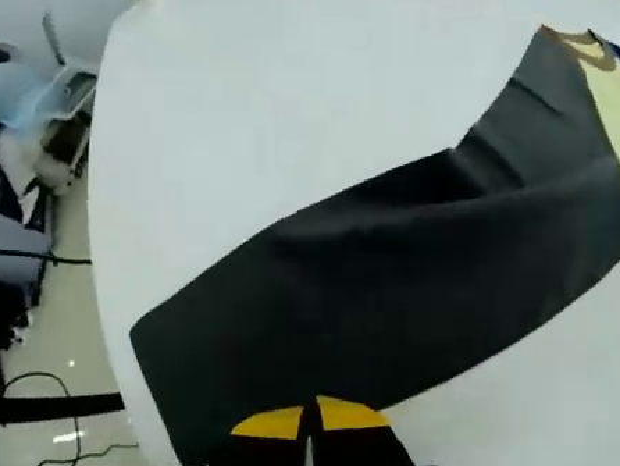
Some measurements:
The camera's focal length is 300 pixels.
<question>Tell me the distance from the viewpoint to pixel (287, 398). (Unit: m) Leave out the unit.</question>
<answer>0.113</answer>
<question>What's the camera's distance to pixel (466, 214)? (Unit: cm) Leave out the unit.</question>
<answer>12.8</answer>
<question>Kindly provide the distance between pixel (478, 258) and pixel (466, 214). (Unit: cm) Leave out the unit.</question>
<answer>2.2</answer>
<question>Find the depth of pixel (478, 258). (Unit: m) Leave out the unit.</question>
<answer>0.121</answer>
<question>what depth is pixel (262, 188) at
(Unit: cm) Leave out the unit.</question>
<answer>16.8</answer>
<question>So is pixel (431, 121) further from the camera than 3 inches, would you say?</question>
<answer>yes</answer>
